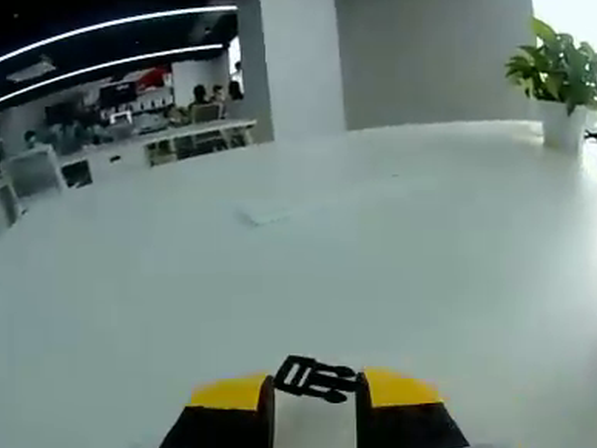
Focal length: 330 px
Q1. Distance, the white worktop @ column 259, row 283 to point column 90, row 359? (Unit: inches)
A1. 5.3

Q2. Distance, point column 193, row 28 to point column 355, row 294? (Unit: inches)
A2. 207.5

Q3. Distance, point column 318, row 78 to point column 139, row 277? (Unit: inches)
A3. 111.6

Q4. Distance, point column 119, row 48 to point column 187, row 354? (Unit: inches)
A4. 210.7

